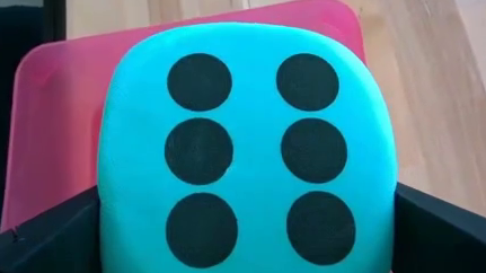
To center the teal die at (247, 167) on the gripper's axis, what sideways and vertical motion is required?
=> left 0.3cm; up 1.9cm
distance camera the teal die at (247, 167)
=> about 8.7cm
